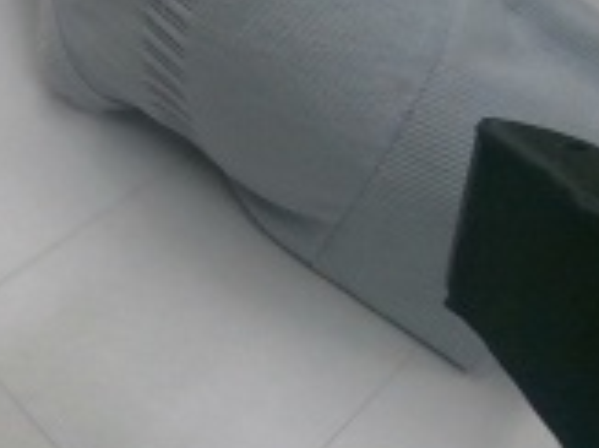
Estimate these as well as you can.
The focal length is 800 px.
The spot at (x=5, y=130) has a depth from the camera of 0.243 meters.
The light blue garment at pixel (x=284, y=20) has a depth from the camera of 0.202 meters.
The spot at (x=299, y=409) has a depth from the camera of 0.218 meters.
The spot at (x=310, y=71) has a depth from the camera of 0.205 meters.
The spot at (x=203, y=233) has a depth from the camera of 0.243 meters.
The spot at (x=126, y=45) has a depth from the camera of 0.222 meters.
